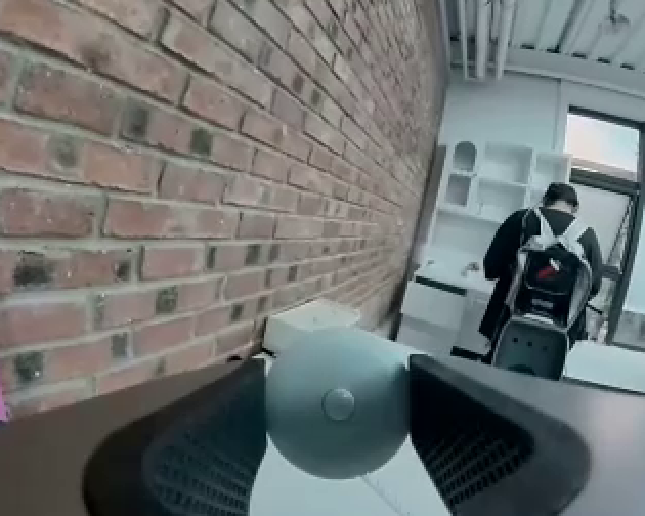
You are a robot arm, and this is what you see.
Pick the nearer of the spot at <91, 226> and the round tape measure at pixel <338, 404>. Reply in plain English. The round tape measure at pixel <338, 404>, by the look of it.
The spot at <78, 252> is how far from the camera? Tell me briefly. That's 29.4 centimeters.
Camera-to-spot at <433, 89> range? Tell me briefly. Its depth is about 184.6 centimeters.
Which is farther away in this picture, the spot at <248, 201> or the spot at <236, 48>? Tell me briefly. That would be the spot at <248, 201>.
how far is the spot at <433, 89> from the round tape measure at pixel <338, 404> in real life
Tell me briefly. About 225.6 centimeters, straight-line.
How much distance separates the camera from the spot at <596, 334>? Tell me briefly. Depth: 234.9 centimeters.
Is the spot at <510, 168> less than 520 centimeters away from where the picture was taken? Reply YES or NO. YES
